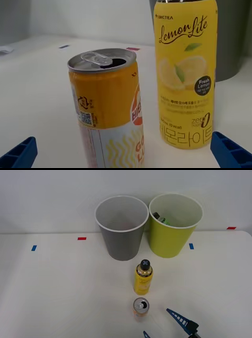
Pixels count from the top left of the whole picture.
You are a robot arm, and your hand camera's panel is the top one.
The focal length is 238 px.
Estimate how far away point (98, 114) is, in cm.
16.8
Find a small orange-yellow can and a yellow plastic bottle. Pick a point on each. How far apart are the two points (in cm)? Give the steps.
Small orange-yellow can: pixel (109, 126), depth ≈ 17.1 cm
Yellow plastic bottle: pixel (186, 67), depth ≈ 23.1 cm
Gap across the image ≈ 8.4 cm
Depth gap = 23.1 − 17.1 = 6.0 cm
Total distance = √(gap across the image² + depth gap²) = √(8.4² + 6.0²) = 10.3 cm
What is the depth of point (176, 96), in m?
0.246
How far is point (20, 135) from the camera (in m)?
0.329
